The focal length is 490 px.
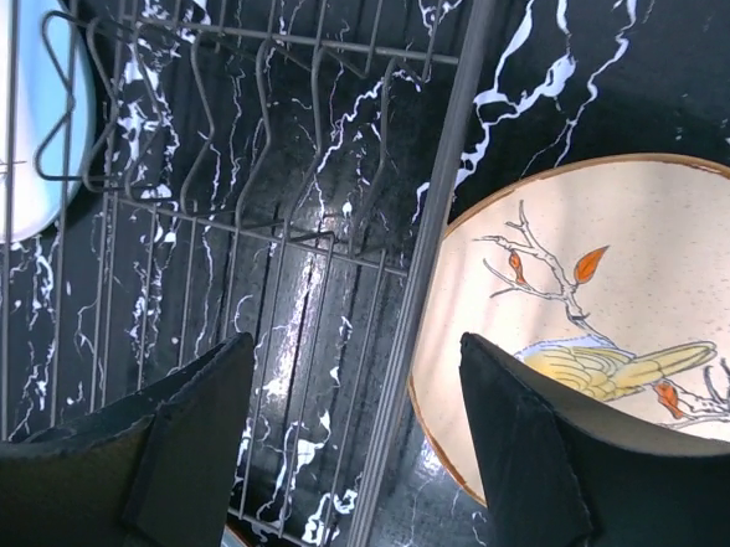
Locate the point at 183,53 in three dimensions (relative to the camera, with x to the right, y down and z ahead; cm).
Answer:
(-11.6, -14.0, 30.8)

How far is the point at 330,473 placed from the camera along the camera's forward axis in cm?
32.3

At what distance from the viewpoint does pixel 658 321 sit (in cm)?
23.8

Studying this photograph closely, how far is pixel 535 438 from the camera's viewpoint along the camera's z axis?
0.084 m

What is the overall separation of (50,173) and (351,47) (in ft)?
0.784

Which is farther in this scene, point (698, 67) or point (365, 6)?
point (365, 6)

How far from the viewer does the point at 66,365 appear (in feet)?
1.261

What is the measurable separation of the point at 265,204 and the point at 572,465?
0.264 meters

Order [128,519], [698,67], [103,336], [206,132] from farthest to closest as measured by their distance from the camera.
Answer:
[103,336]
[206,132]
[698,67]
[128,519]

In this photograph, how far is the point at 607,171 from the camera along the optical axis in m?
0.222

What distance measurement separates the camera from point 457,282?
10.19 inches

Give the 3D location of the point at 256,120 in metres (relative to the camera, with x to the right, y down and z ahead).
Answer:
(-0.067, -0.094, 0.299)

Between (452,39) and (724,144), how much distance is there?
0.462 ft

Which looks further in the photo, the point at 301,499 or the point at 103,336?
the point at 103,336

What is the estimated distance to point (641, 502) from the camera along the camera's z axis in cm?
5.3

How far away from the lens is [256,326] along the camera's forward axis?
1.058ft

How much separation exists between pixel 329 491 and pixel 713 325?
24.6 cm

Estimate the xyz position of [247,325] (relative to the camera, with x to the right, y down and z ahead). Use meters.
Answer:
(-0.079, 0.035, 0.325)

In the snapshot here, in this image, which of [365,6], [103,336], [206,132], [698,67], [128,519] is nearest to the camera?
[128,519]

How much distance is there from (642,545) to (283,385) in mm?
283

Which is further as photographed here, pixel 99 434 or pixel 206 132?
pixel 206 132

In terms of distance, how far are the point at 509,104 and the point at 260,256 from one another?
173mm

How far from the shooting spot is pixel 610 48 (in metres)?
0.236
